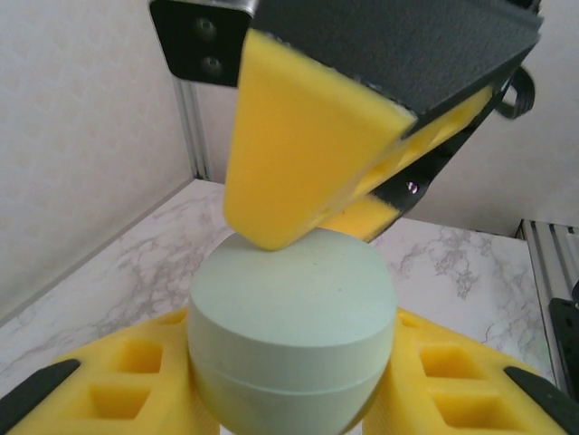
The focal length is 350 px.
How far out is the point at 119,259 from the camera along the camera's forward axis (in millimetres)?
617

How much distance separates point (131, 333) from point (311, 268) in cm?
3.8

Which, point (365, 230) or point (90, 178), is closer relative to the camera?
point (365, 230)

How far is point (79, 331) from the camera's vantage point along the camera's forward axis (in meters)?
0.489

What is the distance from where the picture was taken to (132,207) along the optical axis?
0.742 metres

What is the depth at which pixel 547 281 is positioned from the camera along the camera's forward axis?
1.748 ft

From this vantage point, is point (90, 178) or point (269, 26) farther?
point (90, 178)

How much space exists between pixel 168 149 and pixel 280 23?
0.801 metres

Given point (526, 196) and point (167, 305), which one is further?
point (526, 196)

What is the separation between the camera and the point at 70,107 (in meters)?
0.568

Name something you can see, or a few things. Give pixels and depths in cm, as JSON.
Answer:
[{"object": "case", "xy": [291, 317], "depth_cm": 5.7}]

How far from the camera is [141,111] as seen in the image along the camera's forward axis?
0.710 m

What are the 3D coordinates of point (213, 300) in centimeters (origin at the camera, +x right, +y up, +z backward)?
(-1.3, -1.4, -6.1)

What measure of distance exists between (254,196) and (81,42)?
65.3cm

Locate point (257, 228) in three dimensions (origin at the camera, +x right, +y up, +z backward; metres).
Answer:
(-0.006, -0.002, -0.073)

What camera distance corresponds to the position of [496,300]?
0.507 meters

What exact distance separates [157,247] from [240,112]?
0.622 m

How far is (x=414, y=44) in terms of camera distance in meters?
0.061
